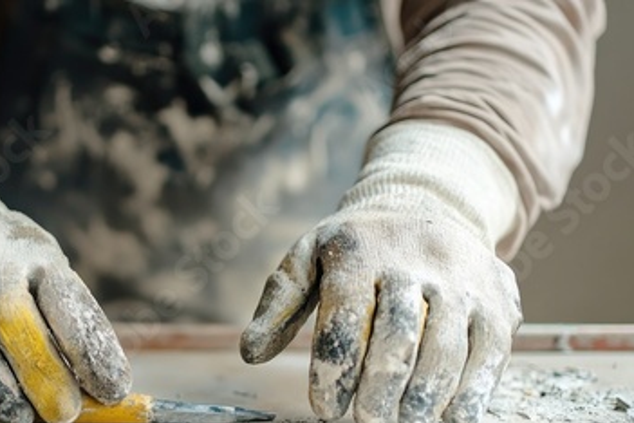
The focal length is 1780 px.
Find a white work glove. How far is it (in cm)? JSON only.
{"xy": [403, 288], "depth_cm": 106.9}
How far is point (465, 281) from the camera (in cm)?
109.8
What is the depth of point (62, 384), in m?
1.074
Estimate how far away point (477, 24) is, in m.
1.341
